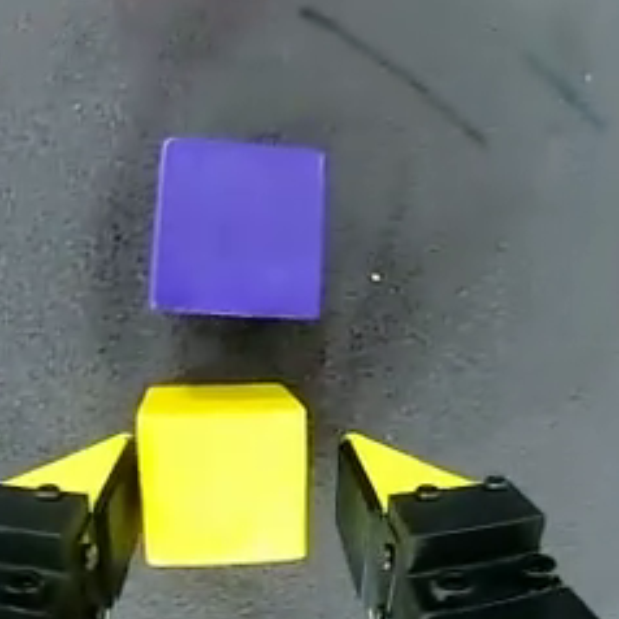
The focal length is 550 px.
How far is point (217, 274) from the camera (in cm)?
9.2
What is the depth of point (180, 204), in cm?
9.3
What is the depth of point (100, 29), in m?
0.125
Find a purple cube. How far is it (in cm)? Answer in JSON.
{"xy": [237, 227], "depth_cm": 9.3}
